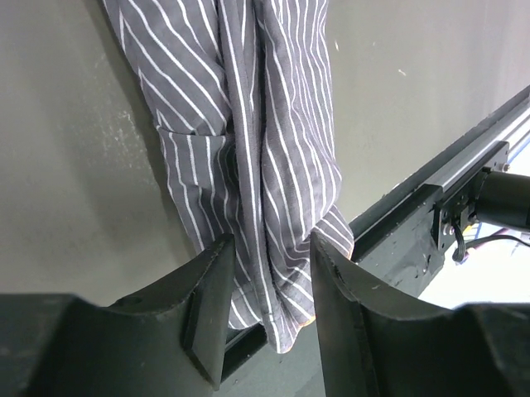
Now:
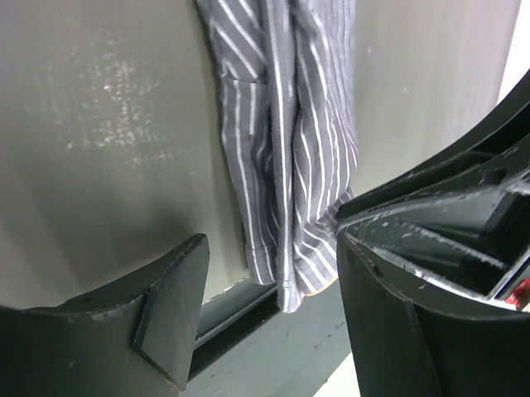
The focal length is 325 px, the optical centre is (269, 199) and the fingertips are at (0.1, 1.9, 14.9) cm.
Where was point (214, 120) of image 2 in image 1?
[157, 172]
